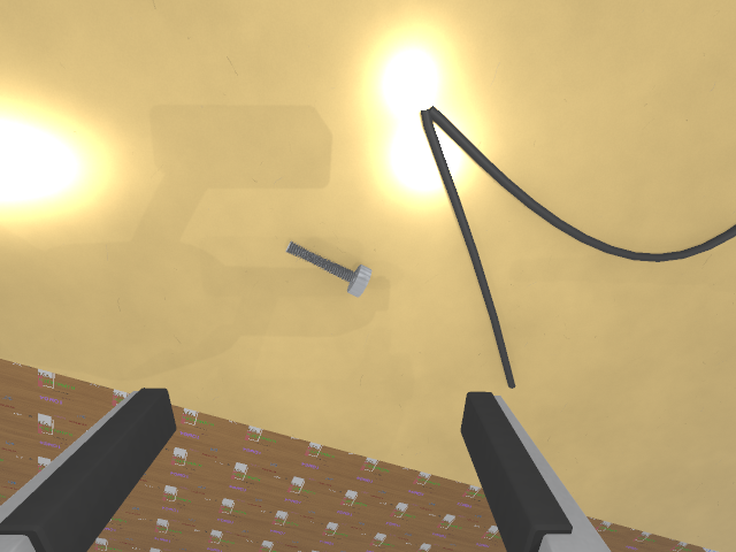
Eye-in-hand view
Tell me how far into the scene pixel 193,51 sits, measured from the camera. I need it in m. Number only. 0.142
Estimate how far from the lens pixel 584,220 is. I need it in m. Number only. 0.177
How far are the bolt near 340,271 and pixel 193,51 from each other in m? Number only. 0.131
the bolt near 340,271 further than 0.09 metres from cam Yes
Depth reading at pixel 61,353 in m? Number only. 0.205
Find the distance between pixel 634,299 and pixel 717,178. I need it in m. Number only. 0.081
